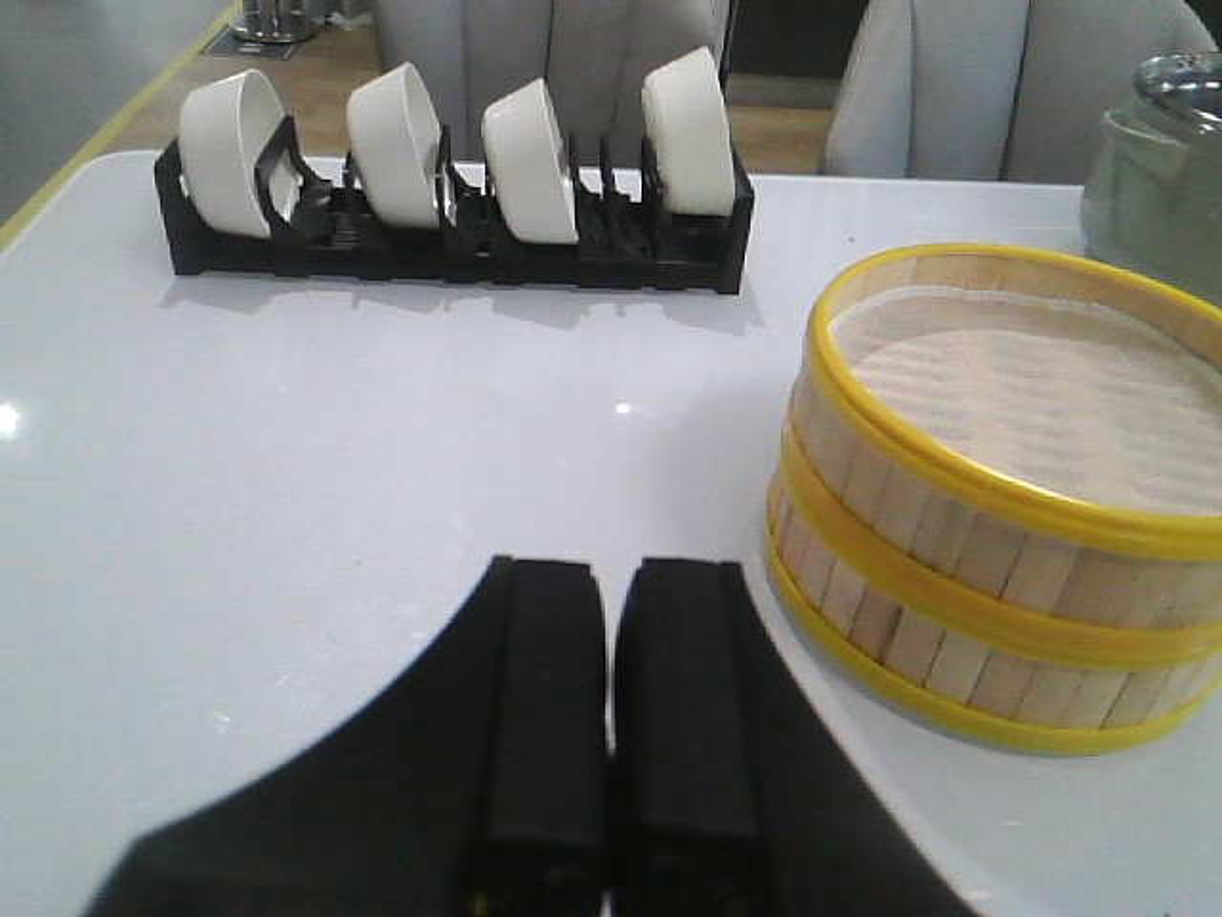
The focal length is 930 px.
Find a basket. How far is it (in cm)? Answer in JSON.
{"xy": [995, 495], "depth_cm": 33.2}
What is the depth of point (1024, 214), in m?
0.858
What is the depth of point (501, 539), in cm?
47.1
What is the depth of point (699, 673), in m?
0.091
